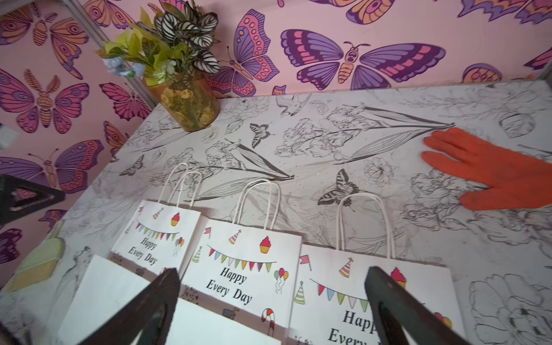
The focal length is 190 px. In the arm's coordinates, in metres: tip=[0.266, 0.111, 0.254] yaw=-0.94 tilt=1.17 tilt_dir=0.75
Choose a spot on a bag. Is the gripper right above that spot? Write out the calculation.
Bag: pixel (240, 272)
Going straight down, the gripper lands at: (319, 320)
Gap right in the image ≈ -0.126 m
Gap up in the image ≈ 0.065 m
Image right, in the arm's axes = (cos(yaw), sin(yaw)) = (cos(-0.94), sin(-0.94)) = (0.590, -0.808)
Image up, in the arm's axes = (-sin(yaw), cos(yaw)) = (0.808, 0.590)
Move = gap right * image right + gap up * image up = -0.126 * (0.590, -0.808) + 0.065 * (0.808, 0.590) = (-0.022, 0.140) m
Target = tip + move = (0.266, 0.111) + (-0.022, 0.140) = (0.244, 0.251) m
Distance to move = sqrt((-0.022)^2 + 0.140^2) = 0.142 m
Lined up (within 0.02 m)? 0.142 >= 0.02, so no
